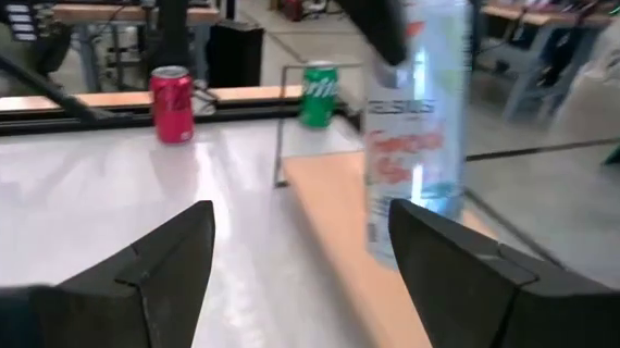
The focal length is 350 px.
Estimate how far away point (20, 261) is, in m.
0.382
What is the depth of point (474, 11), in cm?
20.4
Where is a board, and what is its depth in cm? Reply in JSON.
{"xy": [352, 221], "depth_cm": 40.4}
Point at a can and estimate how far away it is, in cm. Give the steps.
Location: (416, 128)
Edge pixels: (364, 126), (463, 130)
Size in pixels = sqrt((463 - 364)**2 + (130 - 126)**2) = 99 px
True size ~ 5.4 cm
Depth = focal length * true size / size in pixels = 350 * 5.4 / 99 = 19.1 cm
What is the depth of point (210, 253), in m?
0.099
